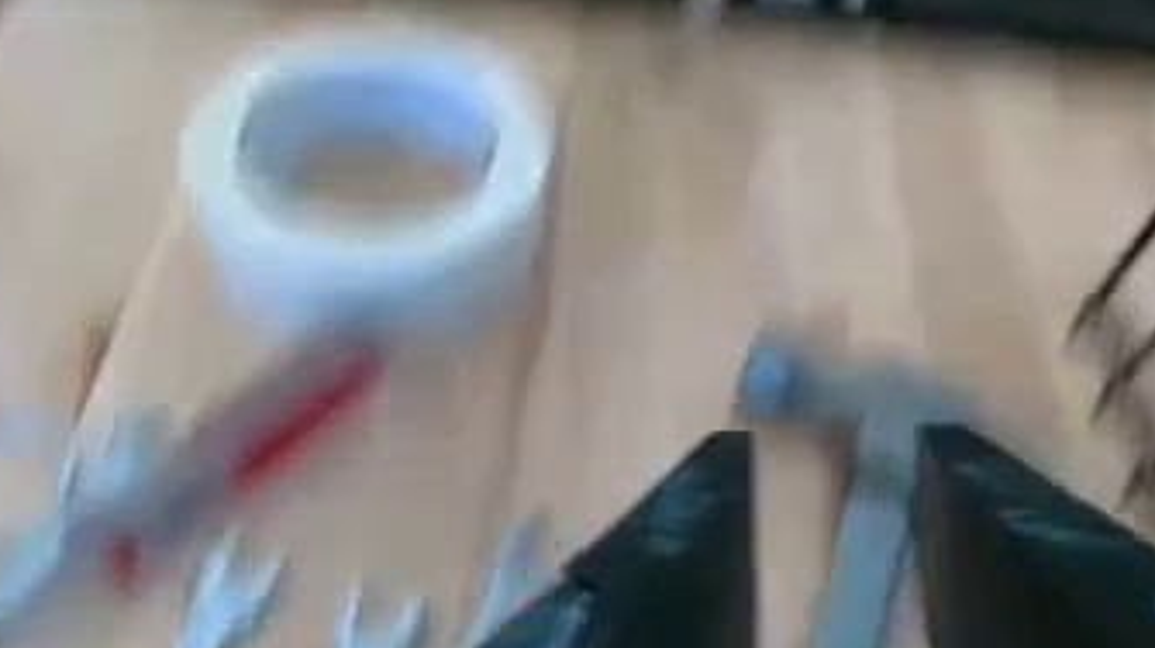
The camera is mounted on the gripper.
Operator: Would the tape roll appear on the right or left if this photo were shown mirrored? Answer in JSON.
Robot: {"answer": "right"}
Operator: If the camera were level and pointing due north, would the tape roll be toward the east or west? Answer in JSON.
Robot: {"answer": "west"}
